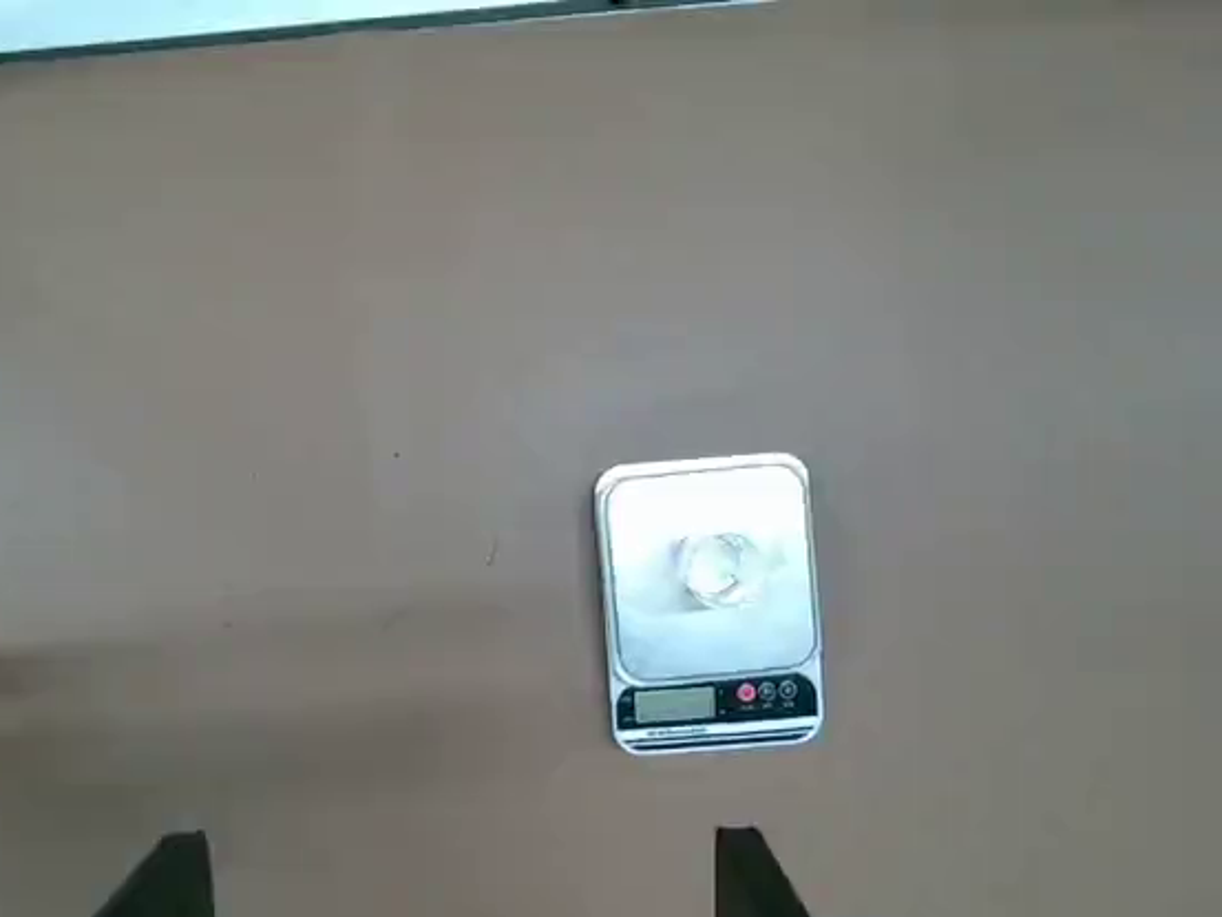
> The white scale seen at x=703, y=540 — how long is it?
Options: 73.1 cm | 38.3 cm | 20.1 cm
20.1 cm
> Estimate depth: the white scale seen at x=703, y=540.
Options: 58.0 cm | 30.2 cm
58.0 cm
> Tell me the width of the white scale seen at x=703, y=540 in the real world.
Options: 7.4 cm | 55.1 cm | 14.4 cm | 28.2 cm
14.4 cm
